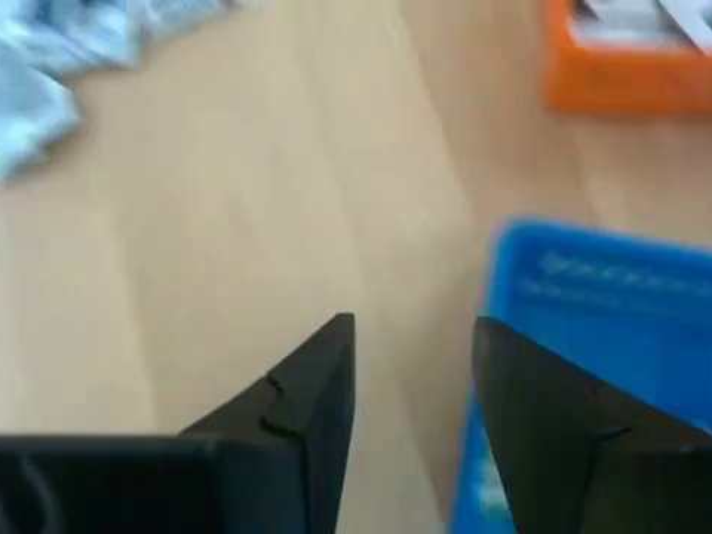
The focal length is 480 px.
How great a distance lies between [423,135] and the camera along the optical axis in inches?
7.81

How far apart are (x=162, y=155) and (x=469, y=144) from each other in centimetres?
12.8

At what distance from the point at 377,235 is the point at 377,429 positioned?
7.3cm

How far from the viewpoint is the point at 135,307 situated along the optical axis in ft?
0.624

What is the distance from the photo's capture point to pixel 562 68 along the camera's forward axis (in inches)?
6.49

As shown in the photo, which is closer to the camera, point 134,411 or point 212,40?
point 134,411

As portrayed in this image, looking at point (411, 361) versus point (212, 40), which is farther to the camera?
point (212, 40)

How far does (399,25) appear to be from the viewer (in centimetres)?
20.8

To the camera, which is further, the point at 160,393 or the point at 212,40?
the point at 212,40

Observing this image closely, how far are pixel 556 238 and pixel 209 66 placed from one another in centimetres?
16.3

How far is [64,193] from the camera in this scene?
20.2cm

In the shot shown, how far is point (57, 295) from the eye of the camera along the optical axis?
0.193 metres

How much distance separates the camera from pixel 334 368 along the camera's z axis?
0.079m

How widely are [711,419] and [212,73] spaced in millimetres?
238

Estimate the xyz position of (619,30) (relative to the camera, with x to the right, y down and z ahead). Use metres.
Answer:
(0.105, -0.094, 0.187)

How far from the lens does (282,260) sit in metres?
0.191

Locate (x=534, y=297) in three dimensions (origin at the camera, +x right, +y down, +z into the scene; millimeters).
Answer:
(64, 11, 170)

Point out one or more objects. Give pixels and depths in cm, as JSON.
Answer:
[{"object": "blue bin", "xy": [668, 373], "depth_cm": 17.1}, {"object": "orange bin", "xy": [690, 67], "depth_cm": 15.5}]
